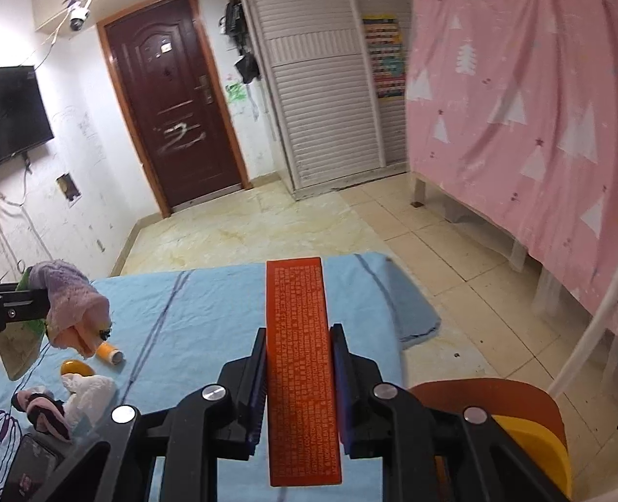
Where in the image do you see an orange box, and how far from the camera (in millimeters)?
(302, 369), 97 millimeters

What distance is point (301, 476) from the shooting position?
2.97 inches

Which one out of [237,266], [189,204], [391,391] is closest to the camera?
[391,391]

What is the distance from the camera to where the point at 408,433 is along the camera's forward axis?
0.200ft

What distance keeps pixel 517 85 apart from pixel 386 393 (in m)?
1.360

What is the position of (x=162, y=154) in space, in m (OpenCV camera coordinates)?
(-1.312, -0.890, 2.367)

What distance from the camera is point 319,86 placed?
73.74 inches

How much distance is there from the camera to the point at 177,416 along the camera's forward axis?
64 millimetres

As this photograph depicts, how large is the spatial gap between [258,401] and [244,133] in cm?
269.0

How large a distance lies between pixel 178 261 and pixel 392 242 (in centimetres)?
139.8

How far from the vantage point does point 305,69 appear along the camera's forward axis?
1786mm

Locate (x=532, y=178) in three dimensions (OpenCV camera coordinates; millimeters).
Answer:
(904, -300, 930)

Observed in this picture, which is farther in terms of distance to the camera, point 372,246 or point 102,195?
point 102,195

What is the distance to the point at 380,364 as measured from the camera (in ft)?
0.697

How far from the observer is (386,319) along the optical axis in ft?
0.809

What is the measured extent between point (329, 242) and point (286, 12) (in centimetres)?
159.4

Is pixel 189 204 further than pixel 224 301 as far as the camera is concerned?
Yes

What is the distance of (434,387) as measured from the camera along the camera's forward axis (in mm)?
506
